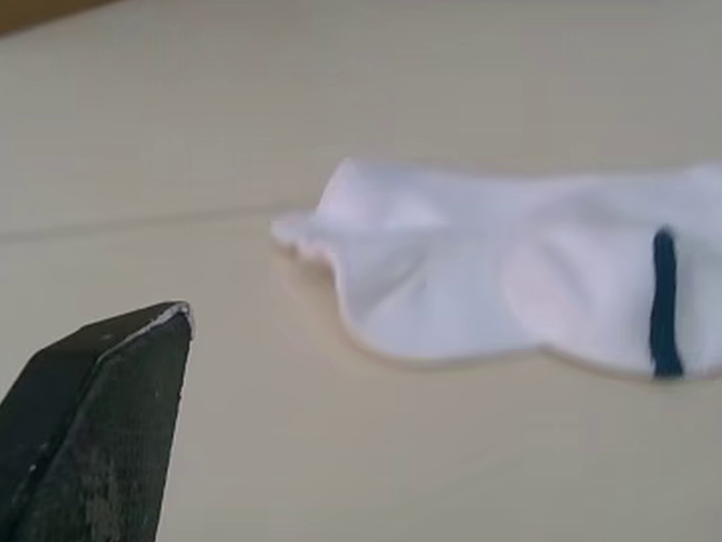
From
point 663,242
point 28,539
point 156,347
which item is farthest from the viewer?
point 663,242

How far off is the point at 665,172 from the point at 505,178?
62mm

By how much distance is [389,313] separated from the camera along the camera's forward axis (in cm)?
22.6

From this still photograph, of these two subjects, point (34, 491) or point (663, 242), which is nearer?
point (34, 491)

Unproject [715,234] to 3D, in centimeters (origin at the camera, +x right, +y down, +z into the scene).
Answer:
(11.7, -1.2, 25.5)

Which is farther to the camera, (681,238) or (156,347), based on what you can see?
(681,238)

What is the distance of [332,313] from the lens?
230 mm

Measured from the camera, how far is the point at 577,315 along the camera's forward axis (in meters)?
0.22

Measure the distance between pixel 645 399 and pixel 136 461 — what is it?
0.505ft

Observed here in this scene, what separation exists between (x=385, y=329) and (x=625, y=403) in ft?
0.22

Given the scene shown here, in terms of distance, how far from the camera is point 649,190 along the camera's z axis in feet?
0.92

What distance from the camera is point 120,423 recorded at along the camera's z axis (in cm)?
7.5

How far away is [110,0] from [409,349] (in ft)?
1.05

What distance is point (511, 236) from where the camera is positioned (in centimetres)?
25.6

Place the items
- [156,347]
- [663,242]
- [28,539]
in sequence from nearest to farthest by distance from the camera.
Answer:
[28,539], [156,347], [663,242]

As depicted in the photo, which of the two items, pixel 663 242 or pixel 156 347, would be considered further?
pixel 663 242

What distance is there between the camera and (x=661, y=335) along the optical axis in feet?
0.71

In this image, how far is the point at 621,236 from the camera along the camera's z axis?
0.25 metres

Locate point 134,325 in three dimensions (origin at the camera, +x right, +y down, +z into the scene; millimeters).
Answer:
(-24, 6, 85)

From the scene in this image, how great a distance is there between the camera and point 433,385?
20.6cm

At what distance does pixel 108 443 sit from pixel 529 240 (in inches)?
7.80

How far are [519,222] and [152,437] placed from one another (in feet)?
0.64

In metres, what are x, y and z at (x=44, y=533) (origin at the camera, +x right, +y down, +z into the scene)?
(-0.024, 0.020, 0.062)
